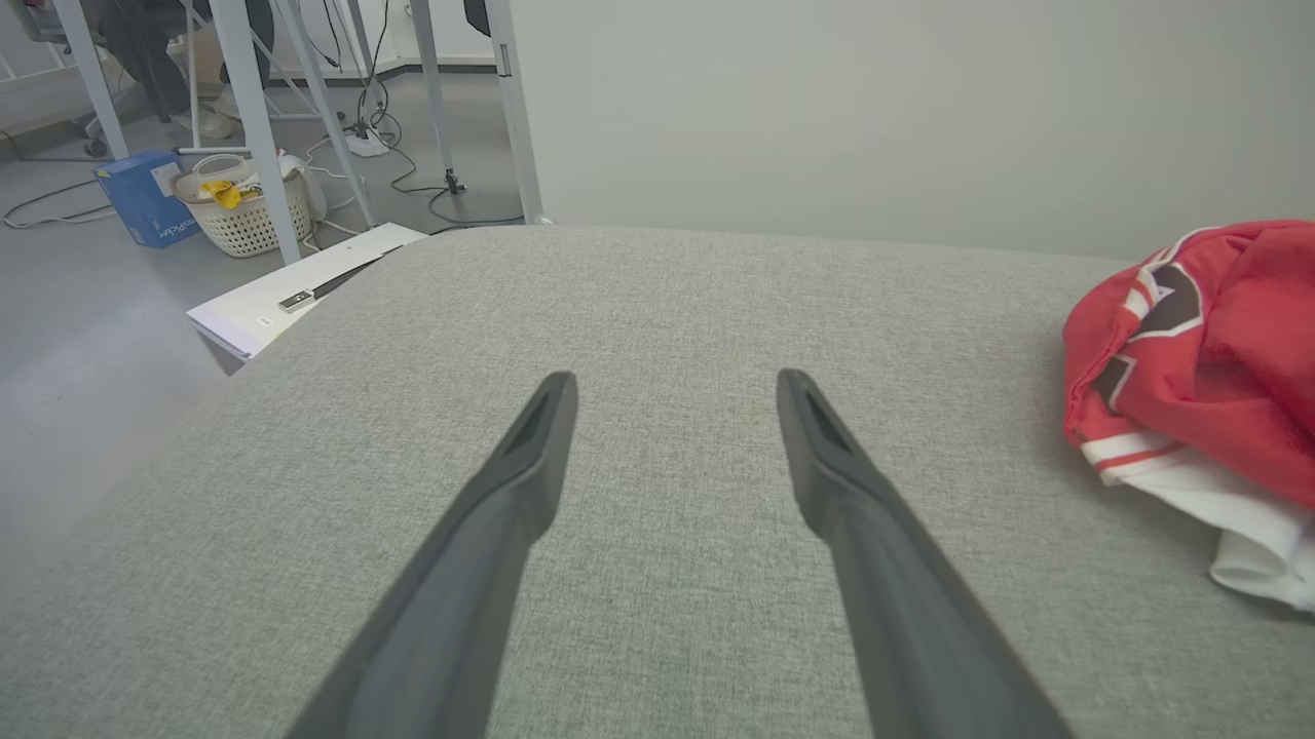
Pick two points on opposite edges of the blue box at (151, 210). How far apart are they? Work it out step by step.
Actual size ≈ 19.1 cm
Edge pixels: (133, 156), (164, 246)
Size in pixels = √((164 − 133)² + (246 − 156)²) = 95 px
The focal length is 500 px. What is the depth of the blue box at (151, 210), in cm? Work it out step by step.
Depth = focal length × actual size ÷ size in pixels = 500 × 19.1 ÷ 95 = 100.5 cm
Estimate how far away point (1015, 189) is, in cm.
51.3
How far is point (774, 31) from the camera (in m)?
0.478
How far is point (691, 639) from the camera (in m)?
0.154
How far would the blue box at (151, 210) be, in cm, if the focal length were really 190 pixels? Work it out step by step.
Depth = focal length × actual size ÷ size in pixels = 190 × 19.1 ÷ 95 = 38.2 cm
